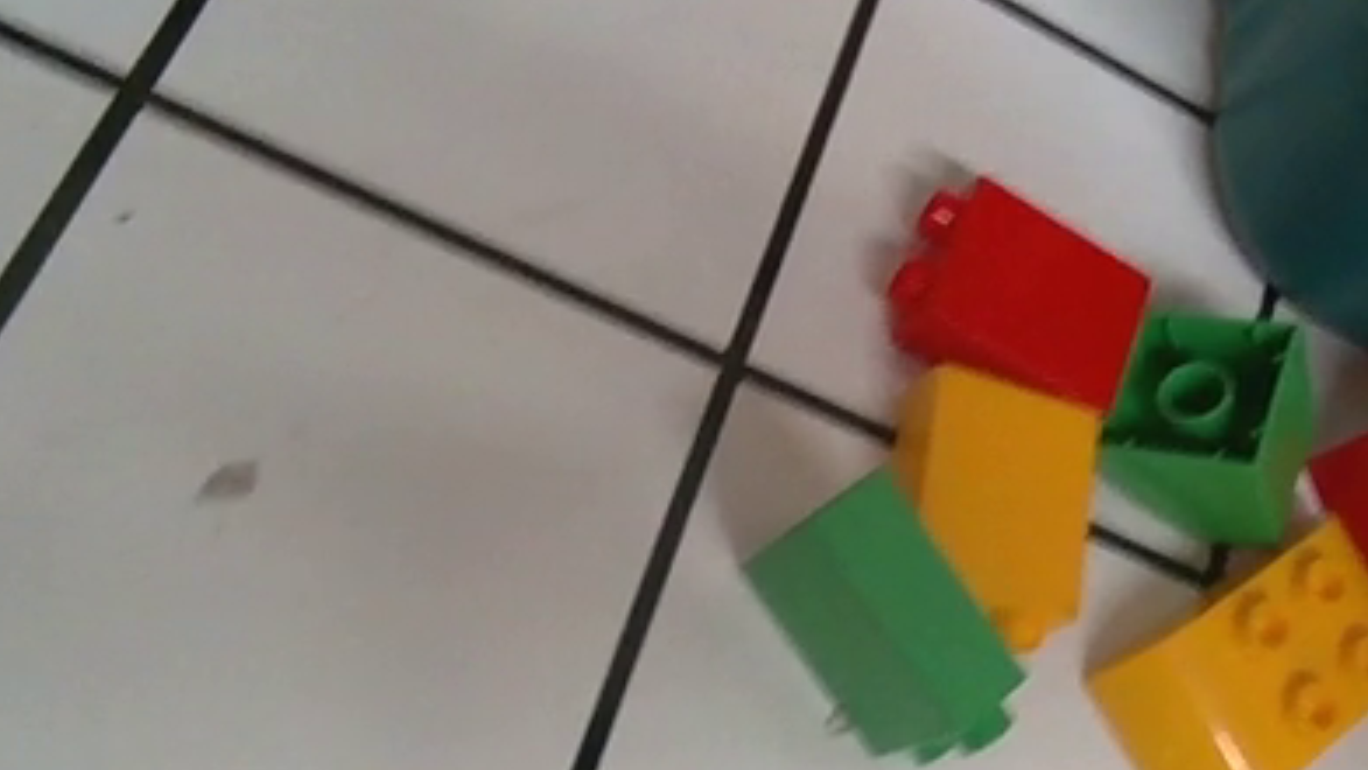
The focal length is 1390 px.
(1) Tell me how wide the red lego at (x=1005, y=288) is. (in centimeters) Round it.
Solution: 4 centimetres
(2) 2 centimetres of clearance, enough for the flatter green brick at (x=858, y=582)? Answer yes or no.
Solution: No
(3) Which one is deeper in the image, the red lego at (x=1005, y=288) or the tile at (x=229, y=551)?
Solution: The red lego
